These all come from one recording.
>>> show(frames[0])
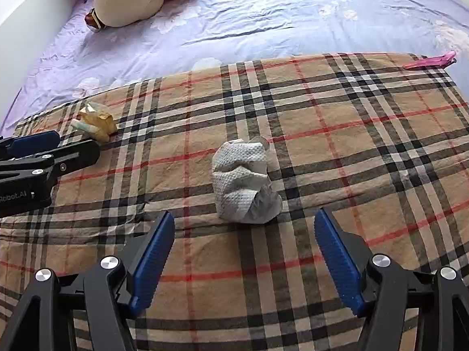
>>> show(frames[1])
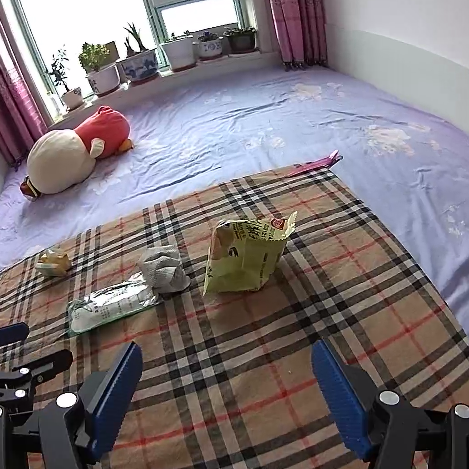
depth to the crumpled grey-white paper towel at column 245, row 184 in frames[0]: 13.3 centimetres
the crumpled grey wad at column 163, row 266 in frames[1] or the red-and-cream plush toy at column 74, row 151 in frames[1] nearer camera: The crumpled grey wad
